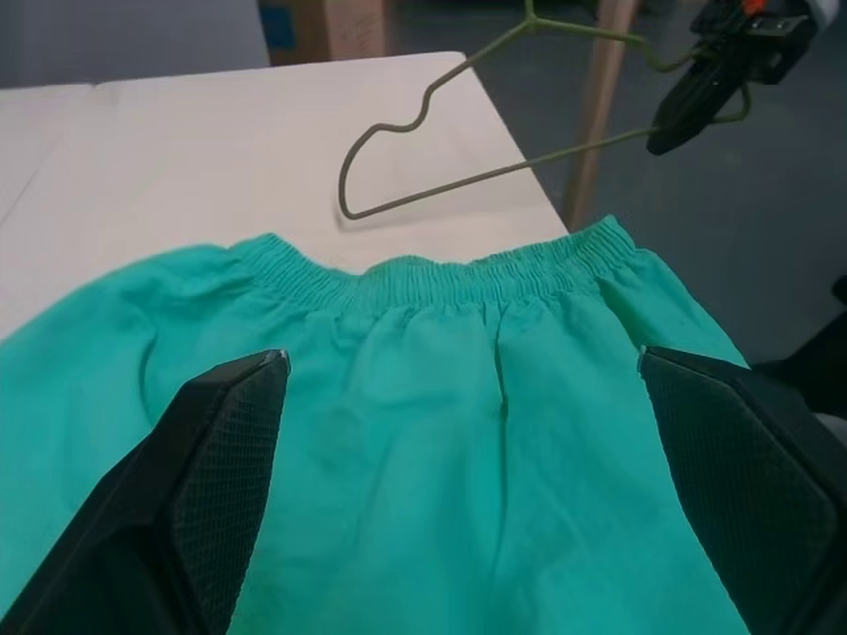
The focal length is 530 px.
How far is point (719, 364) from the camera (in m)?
0.087
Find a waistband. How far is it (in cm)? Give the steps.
Pixel: (560, 265)
Edges: (256, 277), (626, 258)
Apparent size = √((626 − 256)² + (277 − 258)²) = 370 px
Real size ≈ 19.3 cm
Depth = focal length × real size ÷ apparent size = 530 × 19.3 ÷ 370 = 27.6 cm
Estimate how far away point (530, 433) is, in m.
0.212
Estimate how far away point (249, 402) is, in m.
0.084
